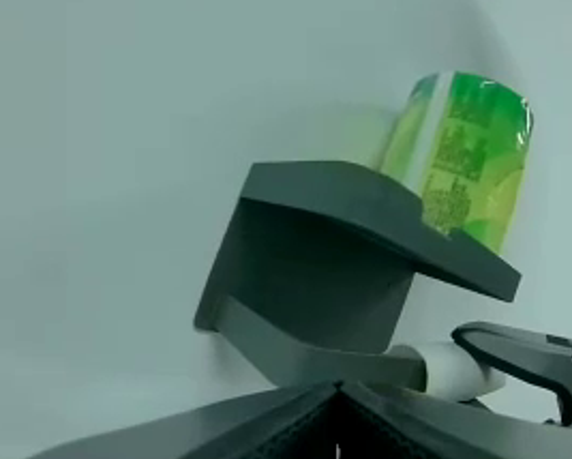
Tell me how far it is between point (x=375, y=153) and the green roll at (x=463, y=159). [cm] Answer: Approximately 7 centimeters.
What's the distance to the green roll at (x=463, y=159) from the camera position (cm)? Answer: It's roughly 15 centimeters from the lens.
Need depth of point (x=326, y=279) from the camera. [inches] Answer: It's 8 inches away.
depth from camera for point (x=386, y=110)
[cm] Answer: Close to 22 centimeters.
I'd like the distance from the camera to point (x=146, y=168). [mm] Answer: About 153 millimeters from the camera.
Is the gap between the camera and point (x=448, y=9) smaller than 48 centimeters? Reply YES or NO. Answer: YES
